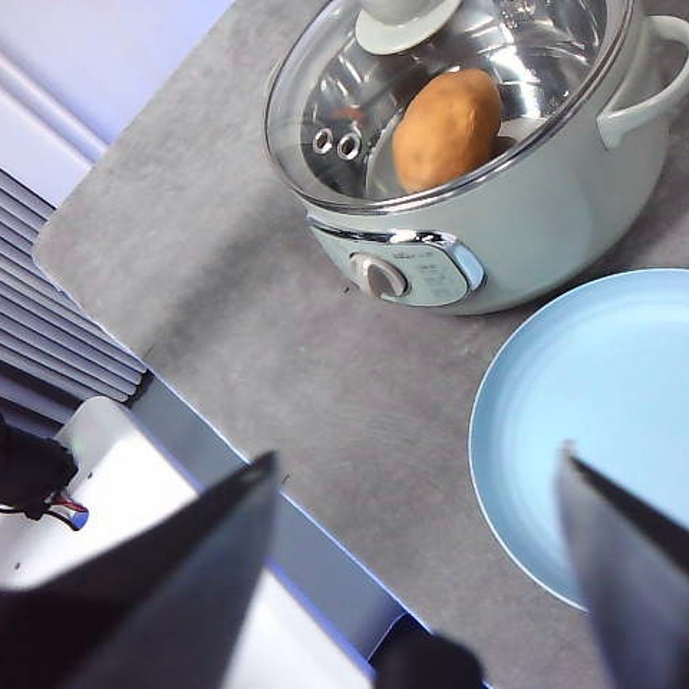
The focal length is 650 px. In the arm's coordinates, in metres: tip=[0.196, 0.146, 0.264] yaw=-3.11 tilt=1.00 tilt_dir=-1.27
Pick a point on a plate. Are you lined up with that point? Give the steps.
Plate: at (668, 431)
Where the gripper would land if lowered vertically: (604, 649)
Error right in the picture ≈ 0.052 m
Error up in the picture ≈ 0.108 m
Picture right, in the arm's axes = (cos(yaw), sin(yaw)) = (cos(-3.11), sin(-3.11)) = (-1.000, -0.032)
Picture up, in the arm's axes = (-sin(yaw), cos(yaw)) = (0.032, -1.000)
Move = error right × picture right + error up × picture up = 0.052 × (-1.000, -0.032) + 0.108 × (0.032, -1.000) = (-0.049, -0.110) m
New position = tip + move = (0.196, 0.146) + (-0.049, -0.110) = (0.147, 0.036) m
Distance to move = √((-0.049)² + (-0.110)²) = 0.120 m
Lined up (within 0.02 m)? 0.120 ≥ 0.02, so no
